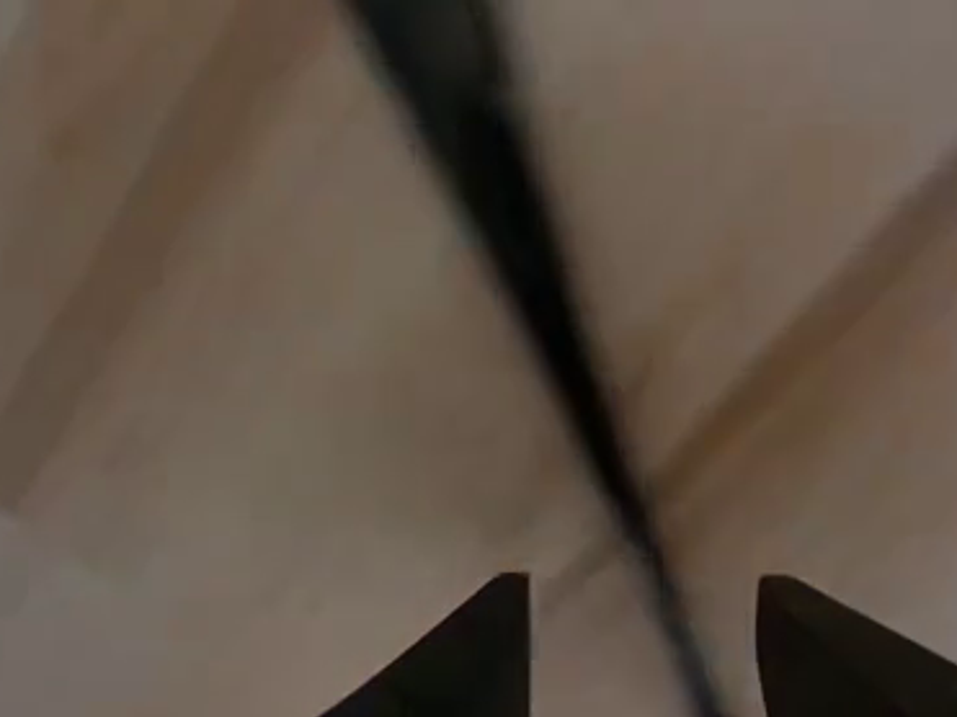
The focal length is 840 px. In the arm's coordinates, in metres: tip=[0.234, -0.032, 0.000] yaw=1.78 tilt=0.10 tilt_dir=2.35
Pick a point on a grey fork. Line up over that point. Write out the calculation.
Grey fork: pixel (579, 403)
Going straight down, the gripper lands at: (643, 564)
Error right in the picture ~ -0.009 m
Error up in the picture ~ 0.025 m
Picture right, in the arm's axes = (cos(yaw), sin(yaw)) = (cos(1.78), sin(1.78)) = (-0.208, 0.978)
Picture up, in the arm's axes = (-sin(yaw), cos(yaw)) = (-0.978, -0.208)
Move = error right * picture right + error up * picture up = -0.009 * (-0.208, 0.978) + 0.025 * (-0.978, -0.208) = (-0.023, -0.014) m
Goal = tip + move = (0.234, -0.032) + (-0.023, -0.014) = (0.211, -0.046) m
Length of the move = sqrt((-0.023)**2 + (-0.014)**2) = 0.027 m
Already lined up (within 0.02 m)? 0.027 >= 0.02, so no
